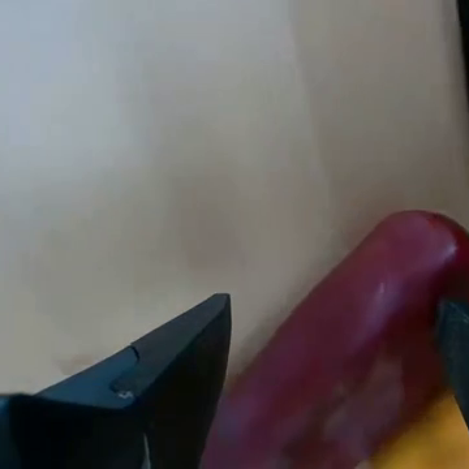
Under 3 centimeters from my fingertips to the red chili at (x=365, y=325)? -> Yes.
